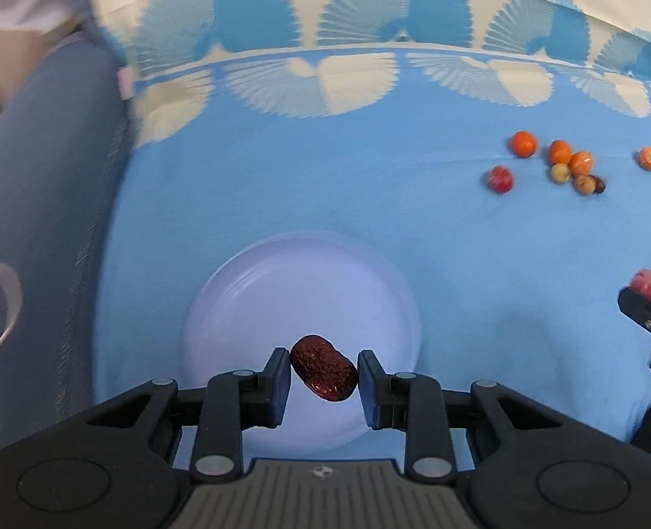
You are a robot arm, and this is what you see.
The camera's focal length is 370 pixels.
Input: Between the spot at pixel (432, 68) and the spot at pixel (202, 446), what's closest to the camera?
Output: the spot at pixel (202, 446)
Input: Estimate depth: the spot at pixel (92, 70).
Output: 39.7 cm
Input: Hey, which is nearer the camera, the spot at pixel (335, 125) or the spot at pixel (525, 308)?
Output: the spot at pixel (525, 308)
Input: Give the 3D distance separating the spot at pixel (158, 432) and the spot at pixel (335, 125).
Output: 45.8 cm
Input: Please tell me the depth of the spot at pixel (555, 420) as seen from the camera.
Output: 6.9 cm
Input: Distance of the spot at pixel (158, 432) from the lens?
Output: 7.1 cm
